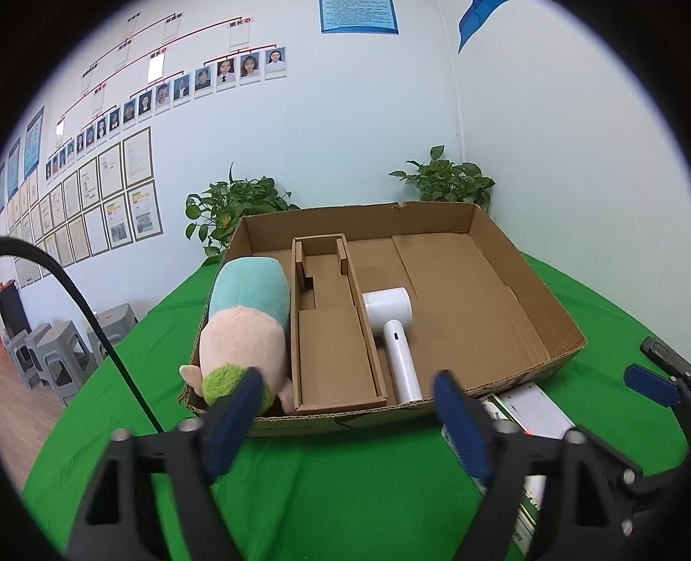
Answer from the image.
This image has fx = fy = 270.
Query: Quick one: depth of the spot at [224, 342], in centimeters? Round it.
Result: Approximately 21 cm
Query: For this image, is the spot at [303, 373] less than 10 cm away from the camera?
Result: Nope
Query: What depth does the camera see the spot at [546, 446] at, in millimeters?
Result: Approximately 56 mm
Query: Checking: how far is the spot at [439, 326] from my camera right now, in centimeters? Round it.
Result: Approximately 35 cm
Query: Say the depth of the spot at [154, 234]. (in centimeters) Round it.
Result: Approximately 118 cm
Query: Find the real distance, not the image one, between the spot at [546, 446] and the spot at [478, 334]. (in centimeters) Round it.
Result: Approximately 30 cm
